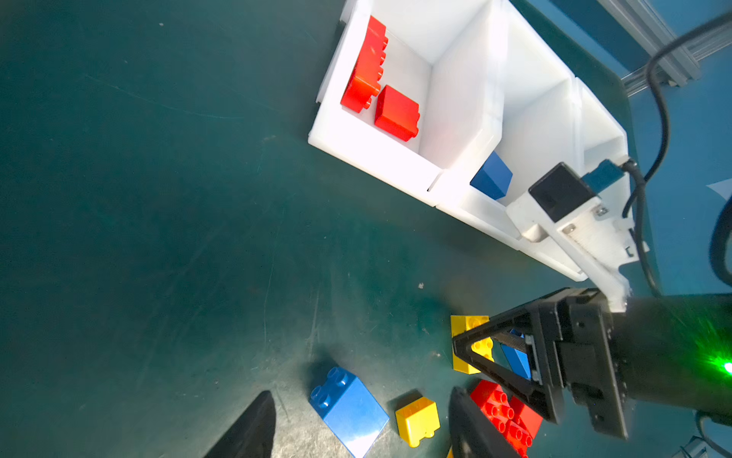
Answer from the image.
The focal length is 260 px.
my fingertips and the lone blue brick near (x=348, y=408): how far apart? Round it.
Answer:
I estimate 8cm.
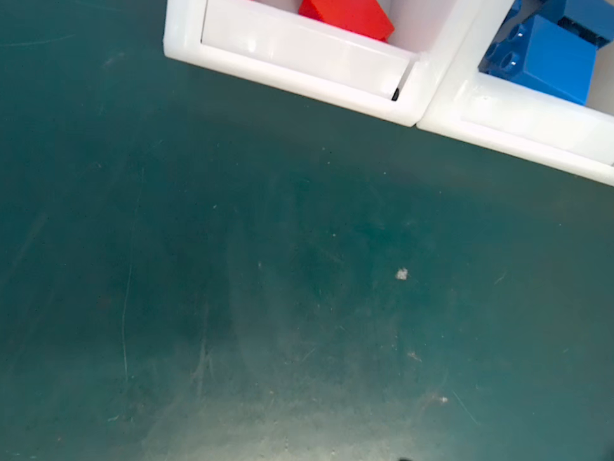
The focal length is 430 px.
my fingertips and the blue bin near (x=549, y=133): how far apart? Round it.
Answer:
I estimate 19cm.
